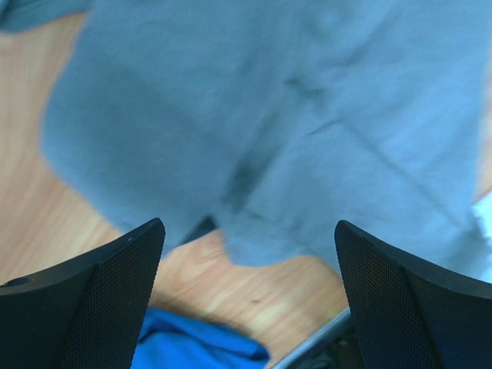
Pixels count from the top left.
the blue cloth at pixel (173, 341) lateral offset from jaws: Left: 2.8 inches.
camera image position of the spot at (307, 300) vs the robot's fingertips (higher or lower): Lower.
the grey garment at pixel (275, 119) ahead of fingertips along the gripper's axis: 4.3 inches.
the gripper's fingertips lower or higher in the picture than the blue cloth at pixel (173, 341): Higher.
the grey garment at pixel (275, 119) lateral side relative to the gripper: Right.
